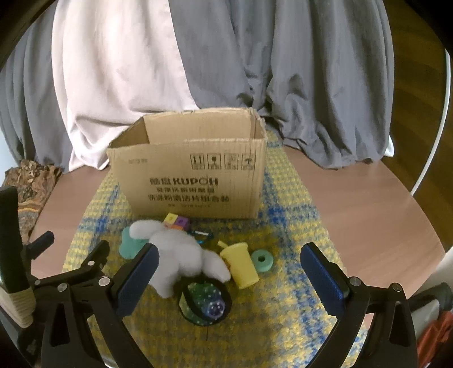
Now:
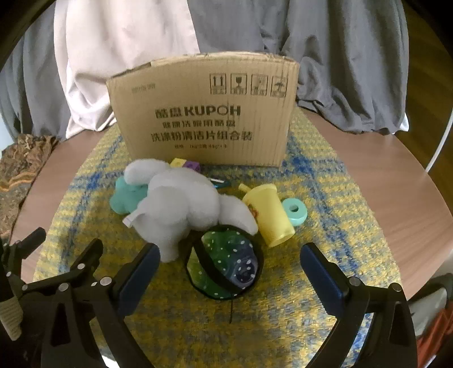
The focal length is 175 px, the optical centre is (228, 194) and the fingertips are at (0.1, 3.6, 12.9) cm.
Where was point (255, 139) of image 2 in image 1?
[232, 201]
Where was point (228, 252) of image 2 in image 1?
[204, 297]
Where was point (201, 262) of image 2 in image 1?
[187, 302]
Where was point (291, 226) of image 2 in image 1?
[256, 275]
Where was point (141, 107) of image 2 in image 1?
[137, 175]
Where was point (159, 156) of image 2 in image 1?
[156, 211]
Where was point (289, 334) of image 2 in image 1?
[253, 351]
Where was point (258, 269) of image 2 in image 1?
[226, 307]
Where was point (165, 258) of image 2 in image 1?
[164, 296]
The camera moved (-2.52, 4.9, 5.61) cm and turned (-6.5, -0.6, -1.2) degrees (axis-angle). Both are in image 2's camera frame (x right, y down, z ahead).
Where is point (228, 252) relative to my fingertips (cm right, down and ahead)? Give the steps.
Same point in image 1: (204, 297)
Lens distortion: too large to triangulate
Depth by eye ≈ 11.3 cm
Right of the camera ≈ 0.0 cm
Down from the camera ≈ 3.9 cm
Offset = (right, down, depth) - fingertips = (0.0, 3.9, 11.3) - (0.1, 3.6, 12.9) = (-0.1, 0.3, -1.6) cm
Would the fingertips close on that exact spot? yes
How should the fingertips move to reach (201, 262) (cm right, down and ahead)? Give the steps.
Same point in image 1: (187, 302)
Lens distortion: too large to triangulate
Depth by eye ≈ 11.4 cm
Right of the camera ≈ -1.9 cm
Down from the camera ≈ 4.7 cm
Offset = (right, down, depth) - fingertips = (-1.9, 4.7, 11.4) - (0.1, 3.6, 12.9) = (-2.0, 1.1, -1.5) cm
Would the fingertips close on that exact spot? yes
